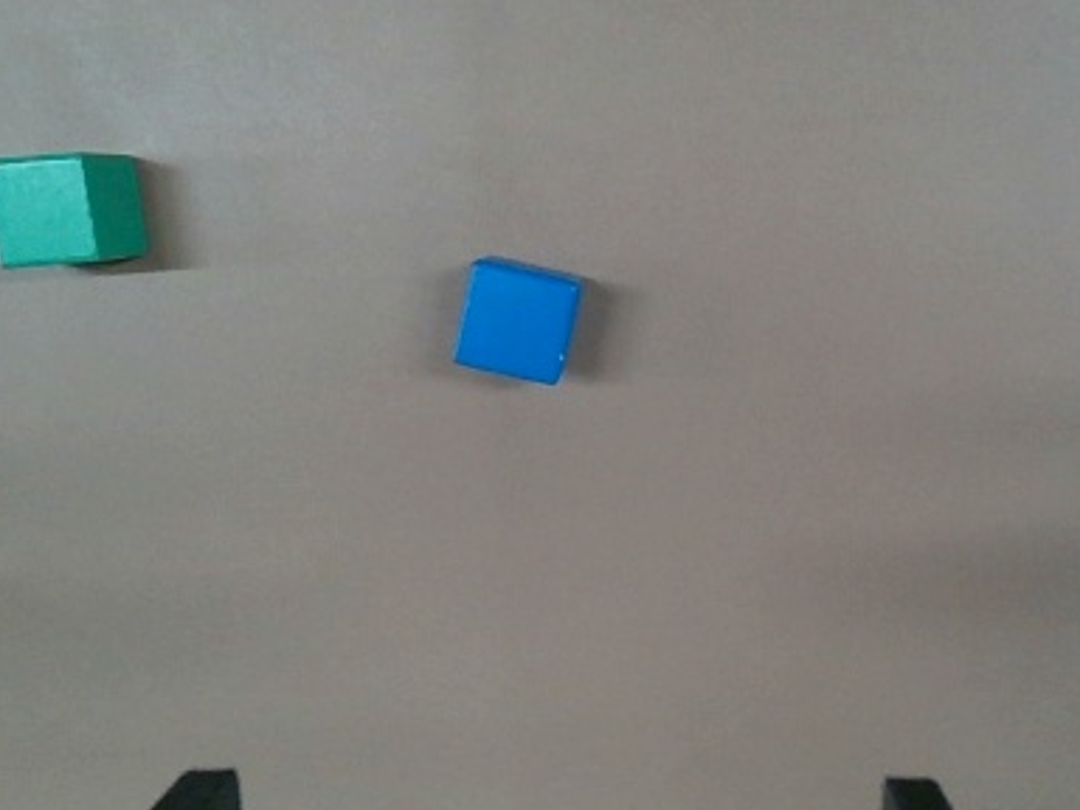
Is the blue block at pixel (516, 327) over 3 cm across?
yes
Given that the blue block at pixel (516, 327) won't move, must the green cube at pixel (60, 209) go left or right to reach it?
right
